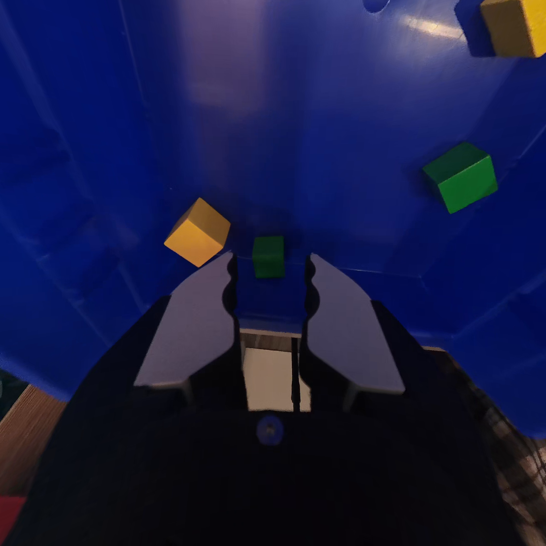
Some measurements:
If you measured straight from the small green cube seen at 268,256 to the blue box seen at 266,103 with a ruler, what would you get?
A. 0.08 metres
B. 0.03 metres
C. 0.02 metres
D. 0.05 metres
A. 0.08 metres

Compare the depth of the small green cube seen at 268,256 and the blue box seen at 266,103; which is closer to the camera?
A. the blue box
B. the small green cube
A. the blue box

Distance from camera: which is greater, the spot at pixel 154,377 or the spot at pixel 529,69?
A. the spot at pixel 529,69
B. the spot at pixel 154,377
A. the spot at pixel 529,69

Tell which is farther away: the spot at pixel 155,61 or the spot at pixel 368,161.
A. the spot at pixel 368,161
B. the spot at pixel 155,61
A. the spot at pixel 368,161

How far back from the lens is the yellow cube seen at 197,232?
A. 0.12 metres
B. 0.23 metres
A. 0.12 metres

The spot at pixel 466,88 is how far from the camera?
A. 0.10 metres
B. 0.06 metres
A. 0.10 metres

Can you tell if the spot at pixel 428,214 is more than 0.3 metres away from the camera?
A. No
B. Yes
A. No

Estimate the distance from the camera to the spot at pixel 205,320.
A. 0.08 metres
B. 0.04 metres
A. 0.08 metres

